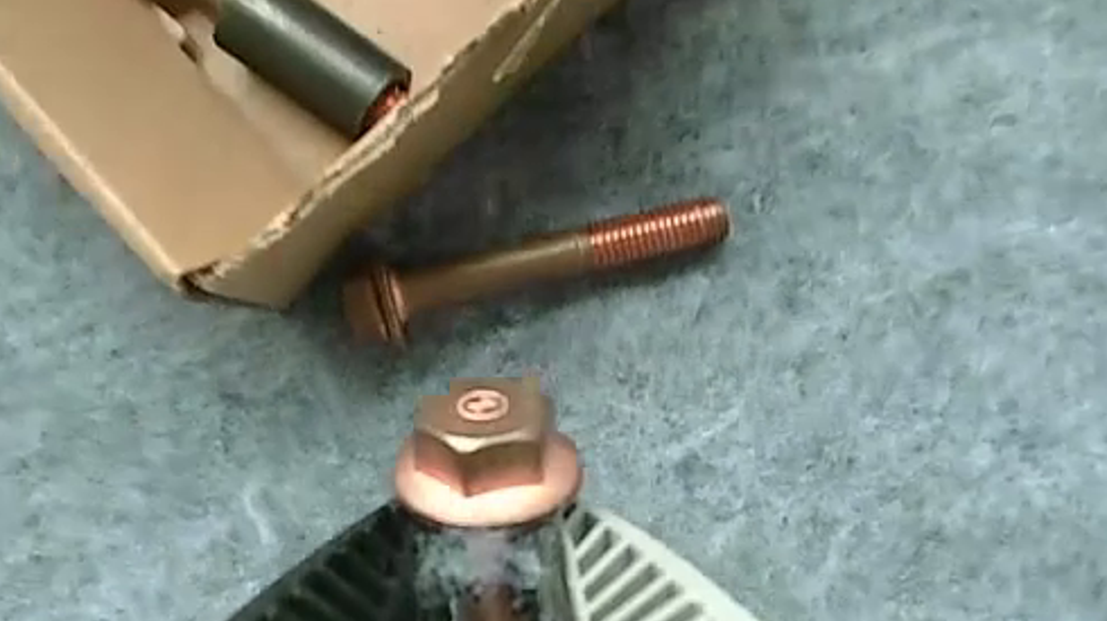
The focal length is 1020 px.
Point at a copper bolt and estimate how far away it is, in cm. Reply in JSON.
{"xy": [486, 459], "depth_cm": 11.4}
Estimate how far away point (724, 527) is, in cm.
20.0
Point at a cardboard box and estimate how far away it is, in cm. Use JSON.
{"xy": [48, 114], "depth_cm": 15.5}
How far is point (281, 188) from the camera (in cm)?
19.6
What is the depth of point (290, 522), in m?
0.20
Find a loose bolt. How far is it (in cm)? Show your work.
Pixel: (534, 263)
Opposite edges: (344, 313), (729, 233)
Span in the image = sqrt((729 - 344)^2 + (313 - 233)^2) = 393 px
Physical span: about 7.5 cm
Distance = focal length * physical span / span in the image = 1020 * 7.5 / 393 = 19.5 cm
